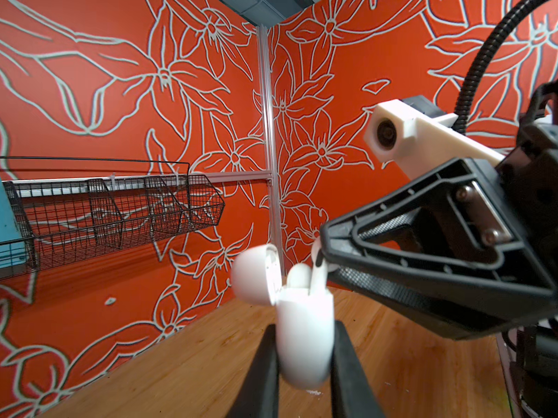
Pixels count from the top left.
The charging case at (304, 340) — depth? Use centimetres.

Approx. 7.4 cm

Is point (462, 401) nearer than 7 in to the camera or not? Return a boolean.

False

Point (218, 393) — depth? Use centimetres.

Approx. 47.3 cm

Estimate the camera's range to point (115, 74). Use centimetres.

Approx. 57.8 cm

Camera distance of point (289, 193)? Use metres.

Approx. 0.975 m

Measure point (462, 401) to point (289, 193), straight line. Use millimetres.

Approx. 750 mm

